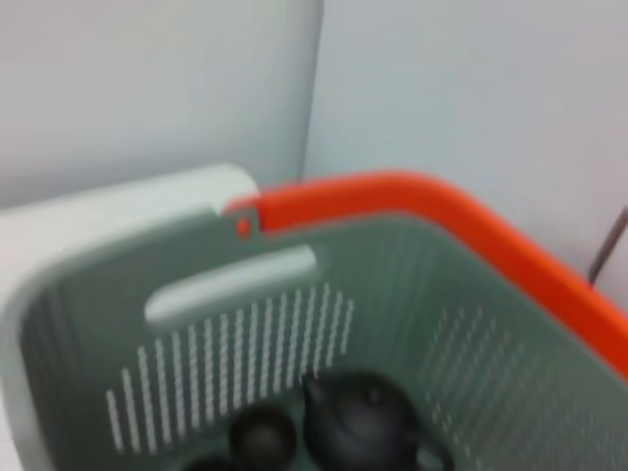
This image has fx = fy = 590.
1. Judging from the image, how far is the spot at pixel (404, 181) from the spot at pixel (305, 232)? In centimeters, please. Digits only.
6.8
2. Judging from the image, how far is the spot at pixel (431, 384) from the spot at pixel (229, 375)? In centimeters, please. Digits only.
14.3
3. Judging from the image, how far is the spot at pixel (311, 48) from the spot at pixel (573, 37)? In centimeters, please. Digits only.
34.3
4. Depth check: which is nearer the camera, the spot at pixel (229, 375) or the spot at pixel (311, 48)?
spot at pixel (229, 375)
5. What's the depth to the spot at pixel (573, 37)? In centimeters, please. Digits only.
37.3
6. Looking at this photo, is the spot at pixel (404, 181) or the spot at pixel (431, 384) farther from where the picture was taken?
spot at pixel (431, 384)
